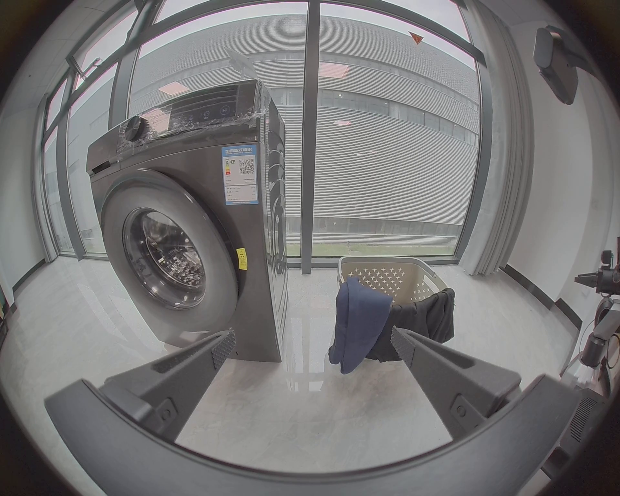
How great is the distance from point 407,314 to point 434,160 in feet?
3.937

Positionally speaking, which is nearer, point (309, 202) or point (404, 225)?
point (309, 202)

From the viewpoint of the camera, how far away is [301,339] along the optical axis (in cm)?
68.3

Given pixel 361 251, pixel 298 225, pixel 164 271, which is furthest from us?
pixel 361 251

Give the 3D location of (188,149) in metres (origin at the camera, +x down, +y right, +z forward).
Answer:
(-0.187, -0.230, 0.248)

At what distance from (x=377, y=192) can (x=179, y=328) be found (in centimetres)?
131.0

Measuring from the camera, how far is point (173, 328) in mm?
484

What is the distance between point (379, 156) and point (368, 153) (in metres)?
0.084

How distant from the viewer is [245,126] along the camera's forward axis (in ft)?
0.782

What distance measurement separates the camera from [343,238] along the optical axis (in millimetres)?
1221

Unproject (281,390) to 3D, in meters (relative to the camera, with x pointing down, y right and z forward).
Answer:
(0.500, -0.099, 0.477)

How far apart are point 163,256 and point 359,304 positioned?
2.015ft

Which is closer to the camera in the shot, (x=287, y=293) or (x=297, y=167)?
(x=287, y=293)

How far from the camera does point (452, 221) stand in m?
1.206

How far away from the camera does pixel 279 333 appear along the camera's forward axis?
512 millimetres

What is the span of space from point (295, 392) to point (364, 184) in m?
1.176

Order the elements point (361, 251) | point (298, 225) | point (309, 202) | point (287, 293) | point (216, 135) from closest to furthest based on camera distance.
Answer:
point (216, 135), point (287, 293), point (309, 202), point (298, 225), point (361, 251)

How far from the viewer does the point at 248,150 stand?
0.858 ft

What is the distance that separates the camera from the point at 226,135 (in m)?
0.244

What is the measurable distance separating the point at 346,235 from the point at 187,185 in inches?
41.91

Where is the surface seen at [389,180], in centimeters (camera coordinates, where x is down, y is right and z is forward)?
(-46.9, 55.2, 105.0)

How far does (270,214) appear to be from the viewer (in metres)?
0.374
